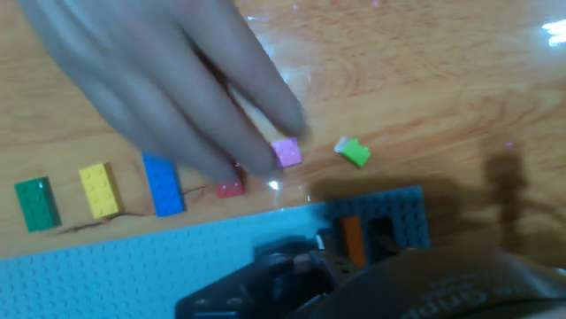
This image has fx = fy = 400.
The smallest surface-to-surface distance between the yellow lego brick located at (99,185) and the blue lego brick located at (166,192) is 2 cm.
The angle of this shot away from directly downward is 4°.
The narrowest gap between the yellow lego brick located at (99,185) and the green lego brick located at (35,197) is 2 cm.
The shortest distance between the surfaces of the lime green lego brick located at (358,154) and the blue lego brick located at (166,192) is 10 cm.
